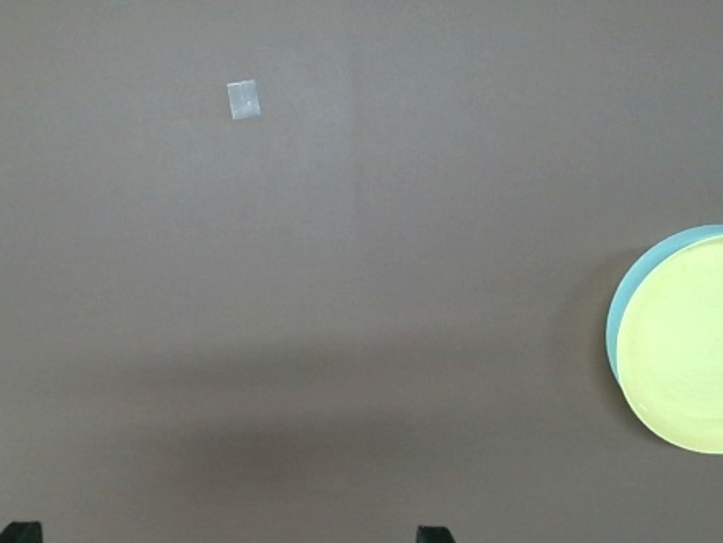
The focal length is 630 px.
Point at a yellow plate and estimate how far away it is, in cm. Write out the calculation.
Position in the image: (701, 341)
Endpoints: (701, 242), (701, 450)
Span in pixels = 450 − 242 = 208 px
True span ≈ 18.3 cm
Depth = focal length × true span / span in pixels = 630 × 18.3 / 208 = 55.4 cm
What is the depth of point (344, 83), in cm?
52.1
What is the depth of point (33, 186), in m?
0.541
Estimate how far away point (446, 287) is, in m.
0.545
